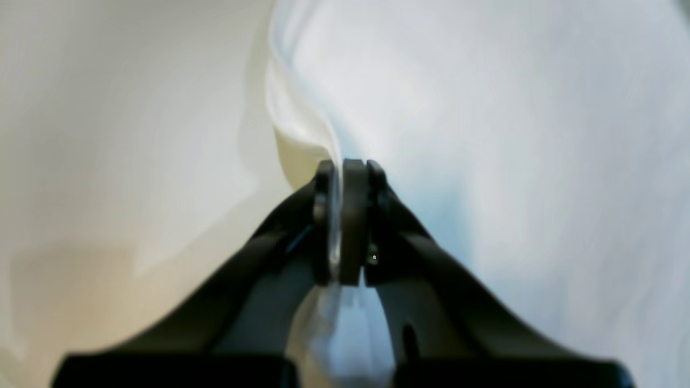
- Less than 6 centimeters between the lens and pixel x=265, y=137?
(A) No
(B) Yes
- A
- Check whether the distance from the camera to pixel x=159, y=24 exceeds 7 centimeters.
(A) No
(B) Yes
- B
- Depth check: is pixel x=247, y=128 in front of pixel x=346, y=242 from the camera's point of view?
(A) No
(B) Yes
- A
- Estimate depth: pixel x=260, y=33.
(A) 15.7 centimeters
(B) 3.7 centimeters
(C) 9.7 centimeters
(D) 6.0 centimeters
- A
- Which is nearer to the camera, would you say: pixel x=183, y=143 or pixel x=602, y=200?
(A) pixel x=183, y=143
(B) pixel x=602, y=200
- A
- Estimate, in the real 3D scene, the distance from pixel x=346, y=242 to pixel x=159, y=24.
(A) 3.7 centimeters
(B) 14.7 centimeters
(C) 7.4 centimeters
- B
